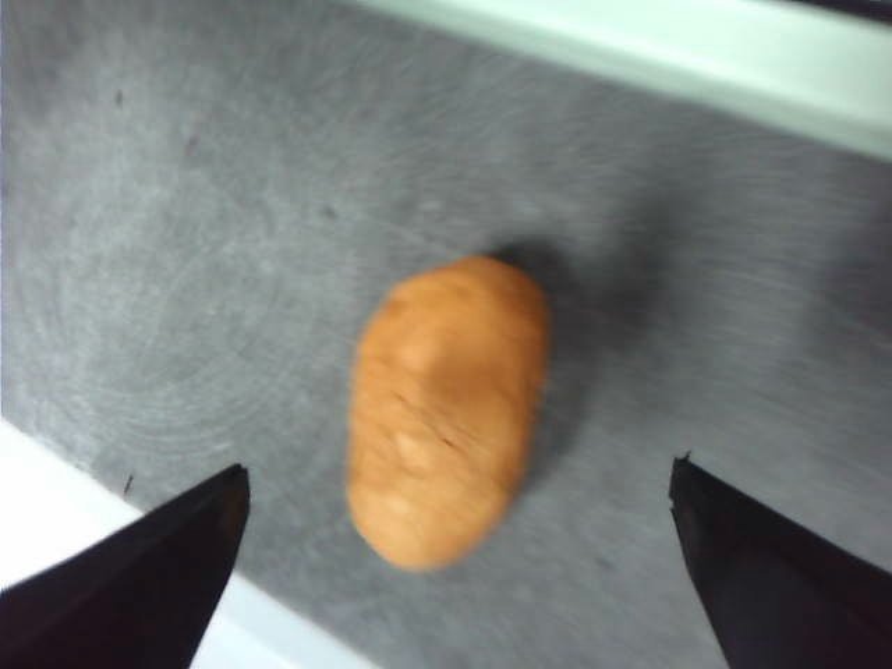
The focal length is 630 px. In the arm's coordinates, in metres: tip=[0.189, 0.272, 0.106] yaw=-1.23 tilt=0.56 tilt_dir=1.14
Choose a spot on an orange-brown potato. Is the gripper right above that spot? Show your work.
Orange-brown potato: at (443, 407)
Where the gripper would land: (532, 446)
Gap right in the picture ≈ -0.021 m
Gap up in the picture ≈ 0.011 m
Picture right, in the arm's axes = (cos(yaw), sin(yaw)) = (cos(-1.23), sin(-1.23)) = (0.334, -0.942)
Picture up, in the arm's axes = (-sin(yaw), cos(yaw)) = (0.942, 0.334)
Move = gap right * picture right + gap up * picture up = -0.021 * (0.334, -0.942) + 0.011 * (0.942, 0.334) = (0.003, 0.023) m
Goal = tip + move = (0.189, 0.272) + (0.003, 0.023) = (0.192, 0.295) m
Length of the move = sqrt(0.003^2 + 0.023^2) = 0.023 m
Lined up (within 0.02 m)? 0.023 >= 0.02, so no
